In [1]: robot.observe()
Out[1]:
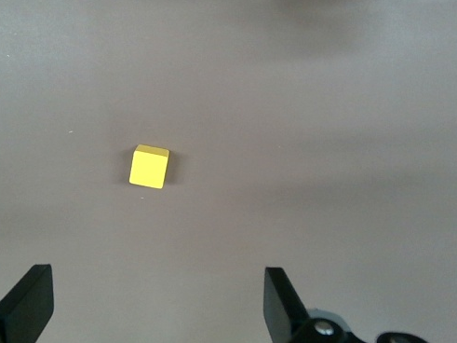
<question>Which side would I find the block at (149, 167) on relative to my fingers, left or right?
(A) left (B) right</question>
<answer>(A)</answer>
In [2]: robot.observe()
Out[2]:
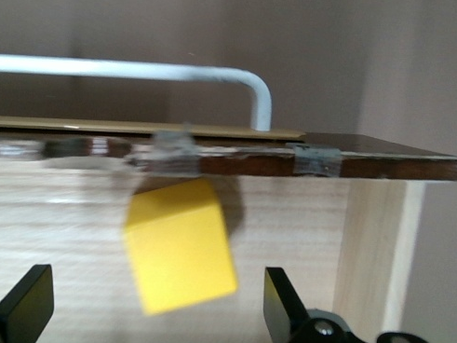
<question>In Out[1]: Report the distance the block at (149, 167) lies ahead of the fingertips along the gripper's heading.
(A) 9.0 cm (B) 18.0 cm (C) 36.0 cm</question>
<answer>(C)</answer>
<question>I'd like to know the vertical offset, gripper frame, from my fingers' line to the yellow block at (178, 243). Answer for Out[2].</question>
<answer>0.5 cm up</answer>
